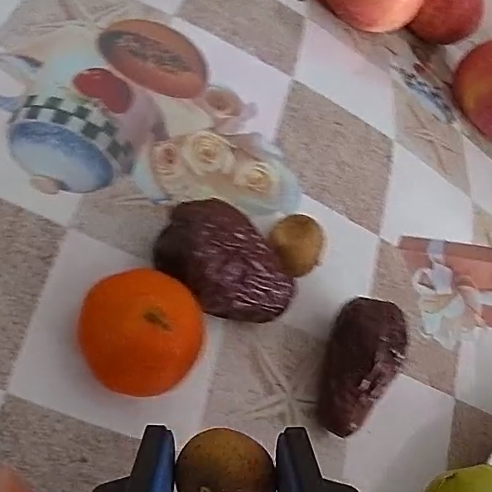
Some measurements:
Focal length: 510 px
> Disregarding distance from the camera, which is smaller: the orange located at (138, 326) or the small brown round fruit located at (221, 473)?
The small brown round fruit
> Tell me whether the orange located at (138, 326) is left or right of the small brown round fruit located at (221, 473) in the image.
Left
> To bring the small brown round fruit located at (221, 473) over to the wrinkled brown date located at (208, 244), does the robot need to move it down or up in the image?
Up
> Down or up in the picture: which way must the orange located at (138, 326) go to end up at the wrinkled brown date?
Up
